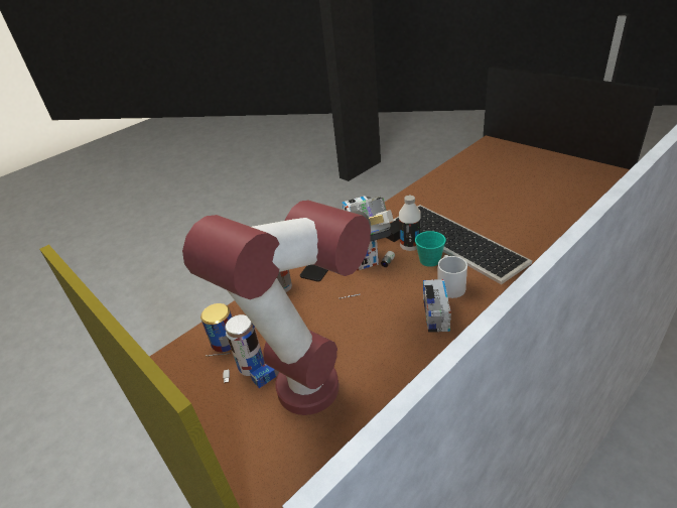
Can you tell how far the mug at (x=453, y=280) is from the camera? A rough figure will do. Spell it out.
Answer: one hundred twenty-eight centimetres
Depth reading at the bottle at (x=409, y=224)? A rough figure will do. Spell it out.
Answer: one hundred forty-four centimetres
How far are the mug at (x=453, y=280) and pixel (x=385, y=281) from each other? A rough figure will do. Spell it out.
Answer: twenty centimetres
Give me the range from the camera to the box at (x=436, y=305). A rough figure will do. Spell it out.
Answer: one hundred twenty centimetres
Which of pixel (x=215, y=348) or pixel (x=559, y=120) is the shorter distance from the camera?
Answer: pixel (x=215, y=348)
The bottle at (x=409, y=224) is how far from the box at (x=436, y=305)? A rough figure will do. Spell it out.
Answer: thirty-two centimetres
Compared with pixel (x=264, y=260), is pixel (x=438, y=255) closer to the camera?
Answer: no
